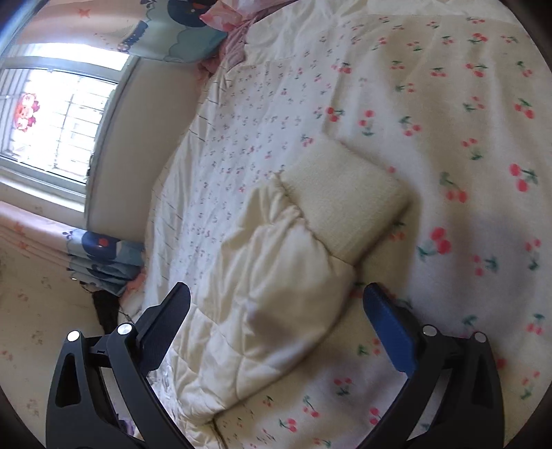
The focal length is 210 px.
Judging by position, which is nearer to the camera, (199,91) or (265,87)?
(265,87)

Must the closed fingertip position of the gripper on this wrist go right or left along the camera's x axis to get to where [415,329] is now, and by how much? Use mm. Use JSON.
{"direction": "right", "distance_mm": 52}

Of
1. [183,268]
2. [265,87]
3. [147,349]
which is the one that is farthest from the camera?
[183,268]

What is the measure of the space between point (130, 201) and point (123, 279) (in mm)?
453

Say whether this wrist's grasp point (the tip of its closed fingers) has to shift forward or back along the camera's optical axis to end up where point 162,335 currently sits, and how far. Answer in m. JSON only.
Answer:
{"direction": "back", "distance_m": 0.055}

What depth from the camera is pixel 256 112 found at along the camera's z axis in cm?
26.9

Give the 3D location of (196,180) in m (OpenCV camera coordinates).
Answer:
(-0.162, -0.094, 0.418)

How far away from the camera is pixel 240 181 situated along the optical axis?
0.801ft

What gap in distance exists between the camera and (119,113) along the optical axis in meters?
0.683

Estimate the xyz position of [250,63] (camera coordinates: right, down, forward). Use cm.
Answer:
(-4.9, -32.9, 34.1)

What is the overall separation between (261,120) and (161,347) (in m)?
0.255

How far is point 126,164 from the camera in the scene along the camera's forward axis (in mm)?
798

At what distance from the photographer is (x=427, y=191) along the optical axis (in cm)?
7.1

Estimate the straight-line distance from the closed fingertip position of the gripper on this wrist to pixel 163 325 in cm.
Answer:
7.3

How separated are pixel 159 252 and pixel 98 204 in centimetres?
58.4

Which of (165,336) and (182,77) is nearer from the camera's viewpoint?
(165,336)

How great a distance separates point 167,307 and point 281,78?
268 millimetres

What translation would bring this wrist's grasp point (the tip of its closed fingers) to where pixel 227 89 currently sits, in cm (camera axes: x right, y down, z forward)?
(-10.7, -33.8, 26.9)

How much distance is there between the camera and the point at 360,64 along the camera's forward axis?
0.344ft

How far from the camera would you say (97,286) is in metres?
0.841

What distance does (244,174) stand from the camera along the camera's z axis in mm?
239

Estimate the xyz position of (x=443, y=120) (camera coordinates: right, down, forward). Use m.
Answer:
(0.073, -0.046, 0.062)

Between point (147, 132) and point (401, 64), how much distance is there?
1.017 meters

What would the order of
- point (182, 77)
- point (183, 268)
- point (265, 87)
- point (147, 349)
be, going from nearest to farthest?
point (147, 349)
point (265, 87)
point (183, 268)
point (182, 77)

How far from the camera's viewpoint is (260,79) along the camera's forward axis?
28.9 cm

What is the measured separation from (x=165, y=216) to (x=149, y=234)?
0.967ft
